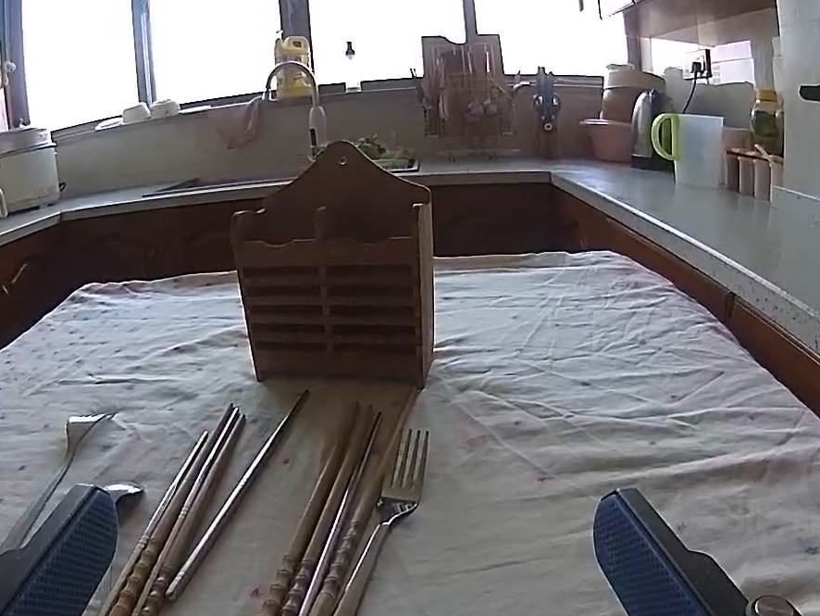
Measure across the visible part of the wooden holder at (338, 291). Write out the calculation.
True span: about 19.7 cm
Edge pixels: (332, 142), (332, 381)
Span in the image = 381 - 142 = 239 px
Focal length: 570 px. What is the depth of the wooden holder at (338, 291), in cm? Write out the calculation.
Distance = focal length * true span / span in the image = 570 * 19.7 / 239 = 47.0 cm
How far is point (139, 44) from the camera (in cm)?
207.0
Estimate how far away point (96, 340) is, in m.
0.593
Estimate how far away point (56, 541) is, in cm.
8.0
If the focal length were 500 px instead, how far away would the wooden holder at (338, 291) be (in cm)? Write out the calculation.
Distance = focal length * true span / span in the image = 500 * 19.7 / 239 = 41.2 cm
